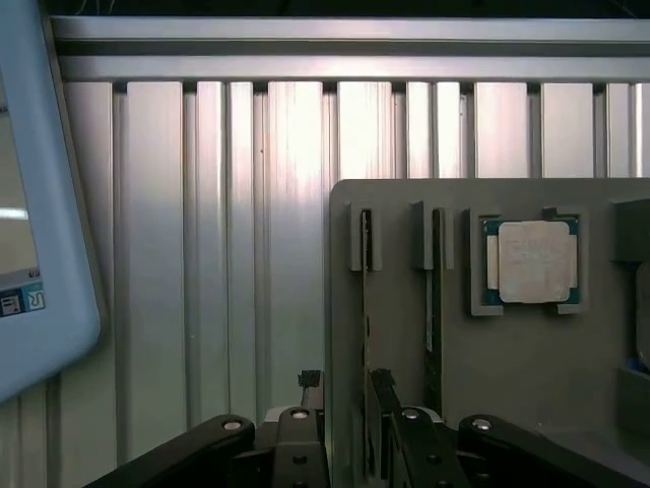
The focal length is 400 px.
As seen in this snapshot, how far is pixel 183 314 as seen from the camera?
0.744 feet

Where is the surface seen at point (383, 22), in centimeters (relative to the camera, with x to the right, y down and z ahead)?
(3.5, -13.2, 23.1)

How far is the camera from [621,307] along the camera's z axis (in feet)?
0.737

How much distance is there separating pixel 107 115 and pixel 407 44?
0.178m

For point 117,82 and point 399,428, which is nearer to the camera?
point 399,428

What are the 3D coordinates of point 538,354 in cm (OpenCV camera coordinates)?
(12.1, 5.9, 22.3)

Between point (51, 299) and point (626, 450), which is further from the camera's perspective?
point (626, 450)

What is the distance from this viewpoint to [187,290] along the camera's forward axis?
0.228 meters

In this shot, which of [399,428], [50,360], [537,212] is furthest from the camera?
[537,212]

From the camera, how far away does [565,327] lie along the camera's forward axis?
22.4 cm

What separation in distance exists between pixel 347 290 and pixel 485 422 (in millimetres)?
128

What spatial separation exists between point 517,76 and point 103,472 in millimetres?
332

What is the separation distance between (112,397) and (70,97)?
17.2 cm

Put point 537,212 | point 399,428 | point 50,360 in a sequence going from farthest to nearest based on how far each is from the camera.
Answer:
point 537,212 → point 50,360 → point 399,428

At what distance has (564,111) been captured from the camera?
23.3 cm

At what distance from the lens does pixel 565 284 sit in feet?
0.693

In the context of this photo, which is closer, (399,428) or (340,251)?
(399,428)

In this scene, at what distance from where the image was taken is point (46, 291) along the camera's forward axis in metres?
0.191

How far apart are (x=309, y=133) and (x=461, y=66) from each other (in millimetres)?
98

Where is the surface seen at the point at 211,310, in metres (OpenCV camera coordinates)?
(-0.064, 0.035, 0.228)

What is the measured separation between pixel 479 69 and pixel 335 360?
0.617 feet

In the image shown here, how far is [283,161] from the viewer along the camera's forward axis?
23.0 centimetres

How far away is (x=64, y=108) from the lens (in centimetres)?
20.9
